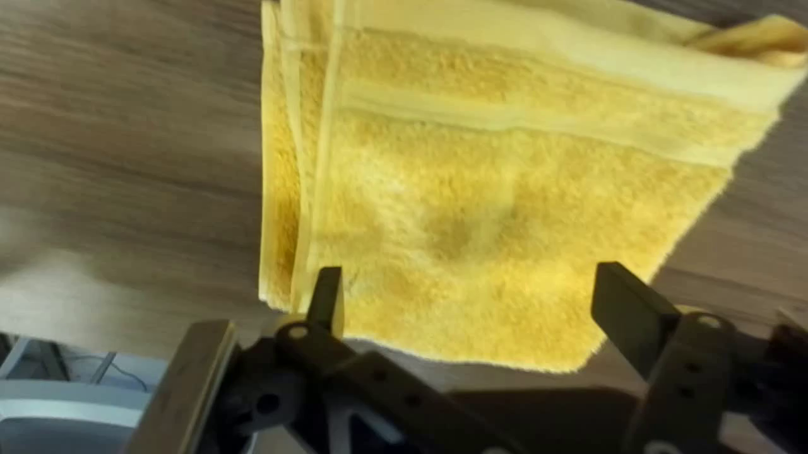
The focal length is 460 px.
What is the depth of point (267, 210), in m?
0.194
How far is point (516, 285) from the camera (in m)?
0.210
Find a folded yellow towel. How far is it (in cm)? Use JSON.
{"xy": [505, 188], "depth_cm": 17.9}
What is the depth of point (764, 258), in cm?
21.4
